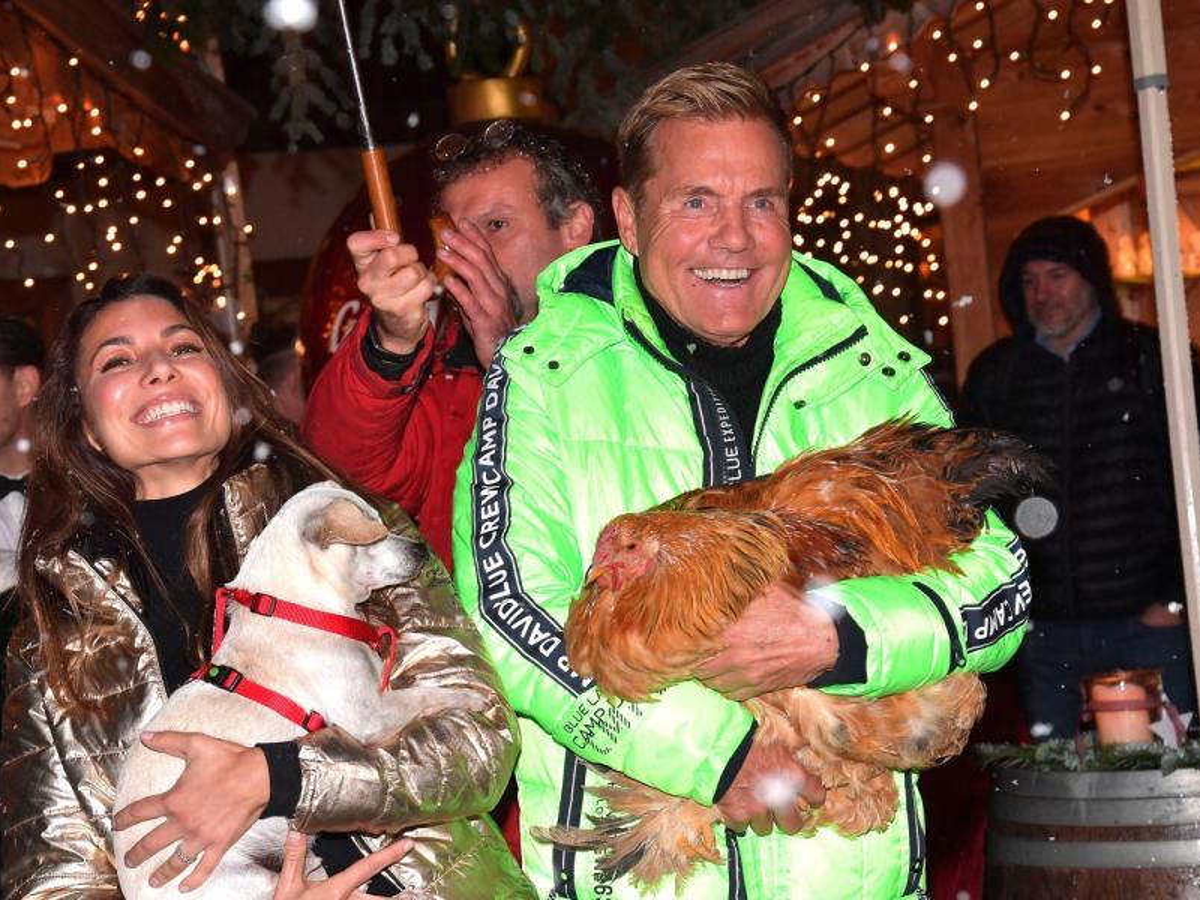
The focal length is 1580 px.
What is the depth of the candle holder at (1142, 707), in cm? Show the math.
Opposite edges: (1087, 709), (1176, 709)
Physical size ≈ 18.3 cm
Apparent size = 1176 - 1087 = 89 px
Depth = focal length * physical size / apparent size = 1580 * 18.3 / 89 = 324.9 cm
